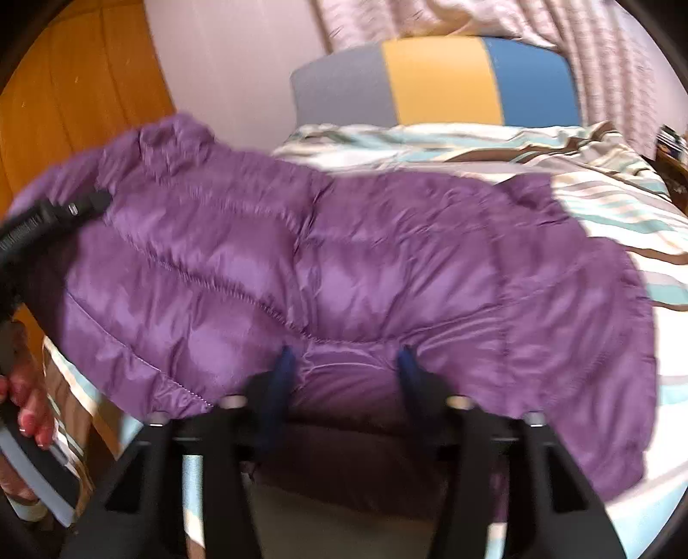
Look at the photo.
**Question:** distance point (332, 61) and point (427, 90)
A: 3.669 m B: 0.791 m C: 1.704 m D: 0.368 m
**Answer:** D

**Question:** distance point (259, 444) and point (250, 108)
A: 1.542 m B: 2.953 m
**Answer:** A

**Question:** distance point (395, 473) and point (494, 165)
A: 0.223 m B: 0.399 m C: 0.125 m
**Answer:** B

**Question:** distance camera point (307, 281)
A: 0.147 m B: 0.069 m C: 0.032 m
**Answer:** A

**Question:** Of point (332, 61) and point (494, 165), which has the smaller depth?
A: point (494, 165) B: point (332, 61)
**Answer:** A

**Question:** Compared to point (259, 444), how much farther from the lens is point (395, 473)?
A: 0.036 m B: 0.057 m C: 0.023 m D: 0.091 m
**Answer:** C

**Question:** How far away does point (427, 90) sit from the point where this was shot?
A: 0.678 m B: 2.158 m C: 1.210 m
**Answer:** A

